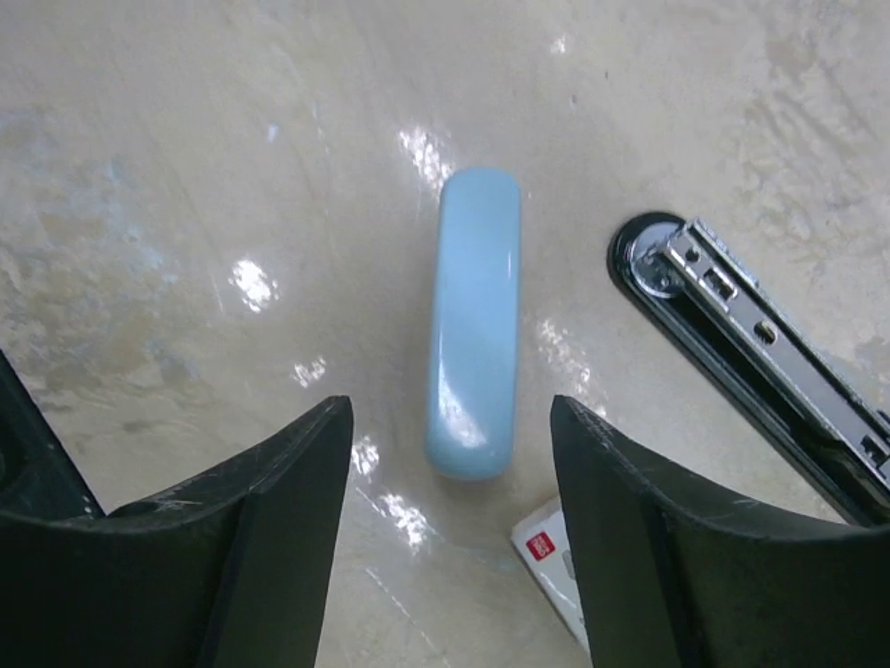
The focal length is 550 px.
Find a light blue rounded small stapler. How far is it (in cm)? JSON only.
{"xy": [470, 393], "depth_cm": 16.5}
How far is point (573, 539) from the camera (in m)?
0.123
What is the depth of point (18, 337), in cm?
22.2
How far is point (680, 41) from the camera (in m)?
0.223
